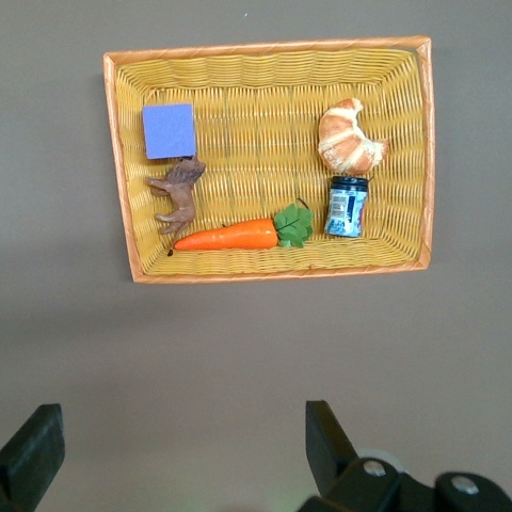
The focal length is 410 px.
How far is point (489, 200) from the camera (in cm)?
58.1
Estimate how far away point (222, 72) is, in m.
0.516
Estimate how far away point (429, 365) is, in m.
0.623
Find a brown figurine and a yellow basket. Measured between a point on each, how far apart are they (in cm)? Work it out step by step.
Brown figurine: pixel (176, 186), depth ≈ 54.9 cm
Yellow basket: pixel (259, 98), depth ≈ 55.2 cm
Offset in the image plane ≈ 16.2 cm
Depth offset = 55.2 − 54.9 = 0.3 cm
Total distance = √(offset in the image plane² + depth offset²) = √(16.2² + 0.3²) = 16.2 cm
